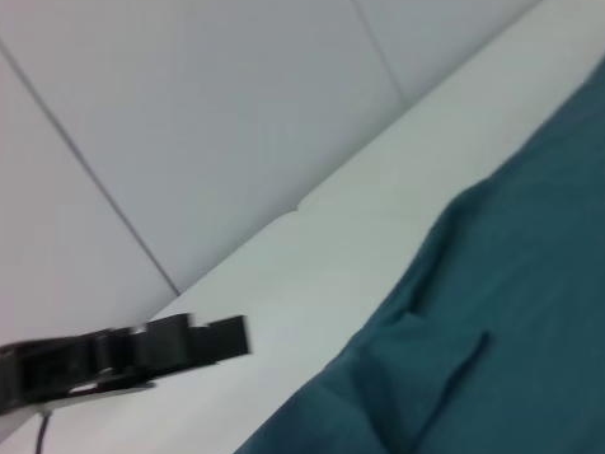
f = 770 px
**Tell me how far it is between point (319, 92) and point (192, 37). Use centimetres.**
~16.9 centimetres.

**Depth of point (5, 310) from the viewer? Use centimetres.**
~79.5 centimetres.

**Does point (319, 92) or point (533, 230) sit farther from the camera?**
Point (319, 92).

**Which one is deeper in the image, point (366, 254) or point (192, 37)?**
Point (192, 37).

**Could you check if point (262, 160) is closer to the camera than 40 centimetres? Answer yes or no.**
No.

**From the camera, how far is point (578, 229)? Use centimetres.**
~51.5 centimetres.

**how far point (533, 230) from point (5, 310)
Use centimetres.**
~53.1 centimetres.

